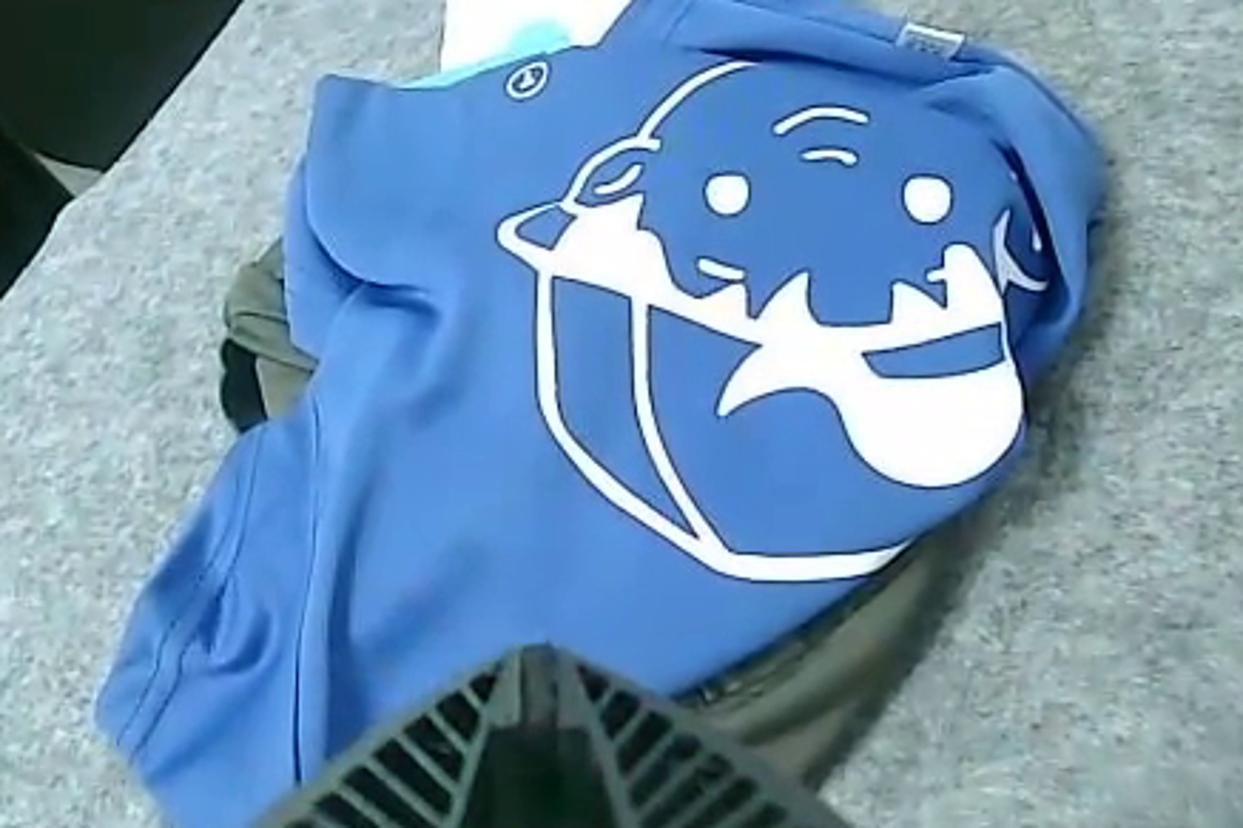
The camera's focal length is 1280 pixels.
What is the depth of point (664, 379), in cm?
26.5
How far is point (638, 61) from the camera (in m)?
0.32
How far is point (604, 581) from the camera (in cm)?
25.8
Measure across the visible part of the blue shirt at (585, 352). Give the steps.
Actual size ≈ 23.6 cm
Endpoints: (199, 506), (1095, 150)
Size in the image = √((1095 - 199)² + (506 - 150)²) = 964 px
